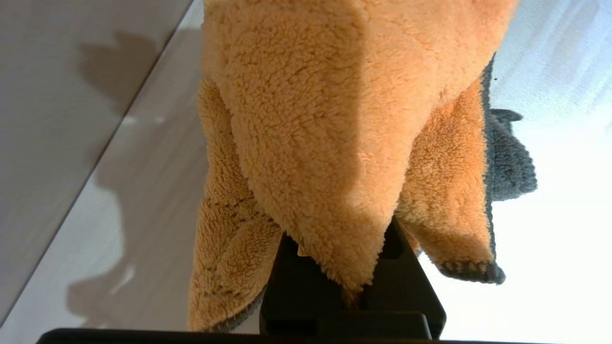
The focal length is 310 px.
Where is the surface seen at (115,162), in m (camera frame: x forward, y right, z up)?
(0.139, -0.087, 0.006)

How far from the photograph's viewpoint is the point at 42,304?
14.6 centimetres

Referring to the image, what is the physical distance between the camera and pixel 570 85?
135 millimetres

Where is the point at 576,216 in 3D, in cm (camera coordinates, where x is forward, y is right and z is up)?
(14.2, 12.3, -1.8)

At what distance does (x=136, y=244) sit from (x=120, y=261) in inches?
0.45

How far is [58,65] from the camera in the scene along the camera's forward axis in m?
0.16

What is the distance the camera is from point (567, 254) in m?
0.14

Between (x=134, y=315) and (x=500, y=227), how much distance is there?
177 millimetres

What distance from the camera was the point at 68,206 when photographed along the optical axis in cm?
14.1

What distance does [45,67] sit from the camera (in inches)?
6.38

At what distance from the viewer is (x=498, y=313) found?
147 millimetres

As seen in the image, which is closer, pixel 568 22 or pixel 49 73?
pixel 568 22

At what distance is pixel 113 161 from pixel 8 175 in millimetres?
72

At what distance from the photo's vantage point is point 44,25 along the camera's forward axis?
0.517ft
